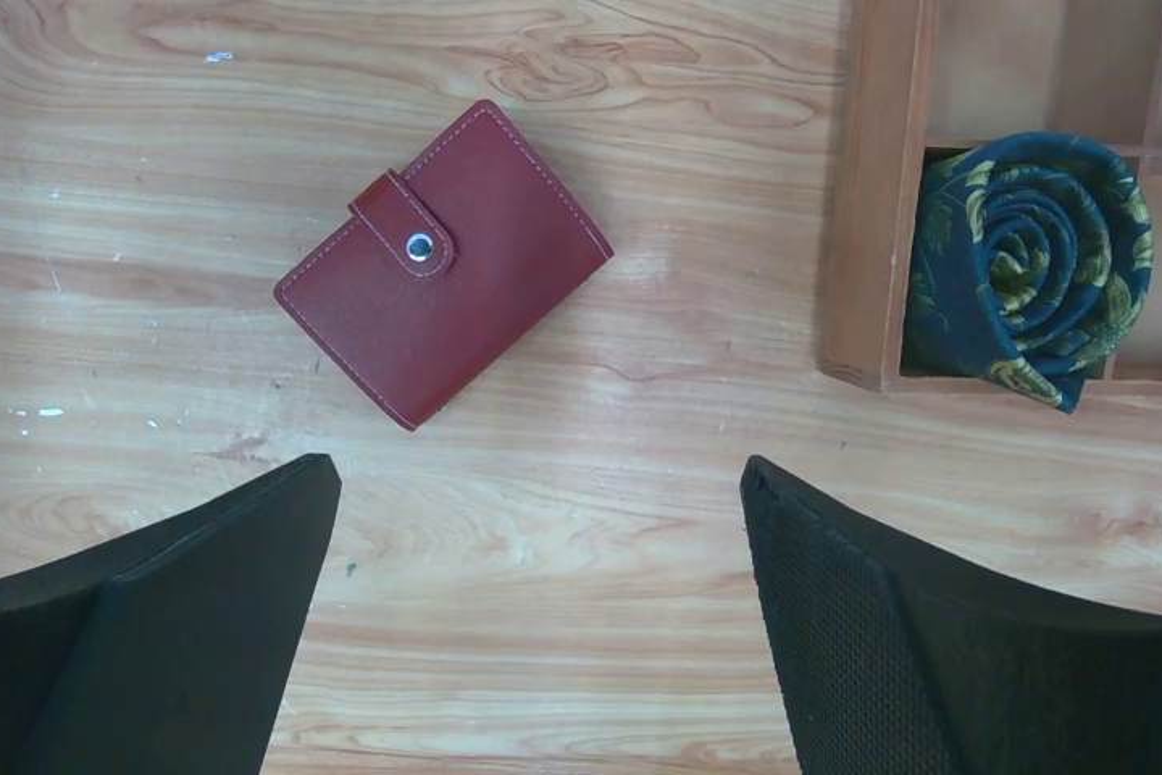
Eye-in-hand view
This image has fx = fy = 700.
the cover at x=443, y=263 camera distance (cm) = 24
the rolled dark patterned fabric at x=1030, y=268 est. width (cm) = 8
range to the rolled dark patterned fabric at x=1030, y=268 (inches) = 10
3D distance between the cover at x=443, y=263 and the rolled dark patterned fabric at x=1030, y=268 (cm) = 22
